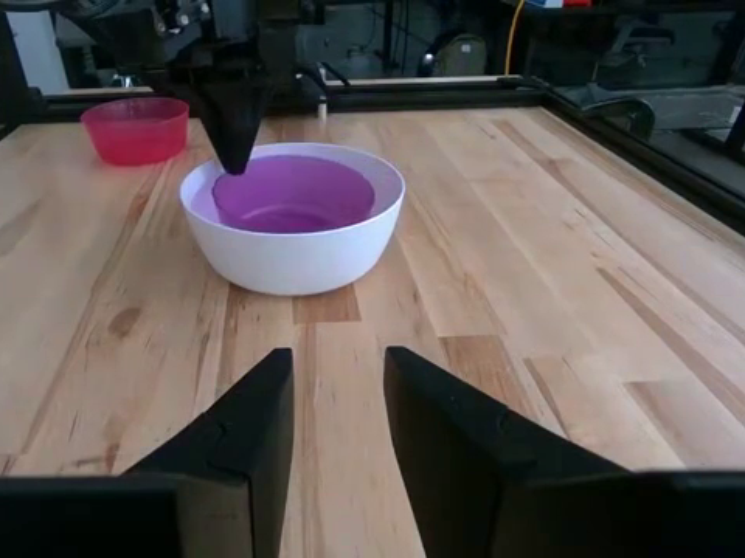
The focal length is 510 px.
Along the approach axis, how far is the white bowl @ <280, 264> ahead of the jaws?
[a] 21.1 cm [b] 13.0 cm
[a]
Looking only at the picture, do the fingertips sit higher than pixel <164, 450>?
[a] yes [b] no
[a]
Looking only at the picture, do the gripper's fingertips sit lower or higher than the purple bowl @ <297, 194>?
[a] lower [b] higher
[a]
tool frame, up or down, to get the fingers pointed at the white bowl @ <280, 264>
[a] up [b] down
[b]
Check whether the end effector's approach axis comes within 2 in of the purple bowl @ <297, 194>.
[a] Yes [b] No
[a]
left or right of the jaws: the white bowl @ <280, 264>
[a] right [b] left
[b]
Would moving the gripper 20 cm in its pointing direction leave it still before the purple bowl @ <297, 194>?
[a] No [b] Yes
[b]
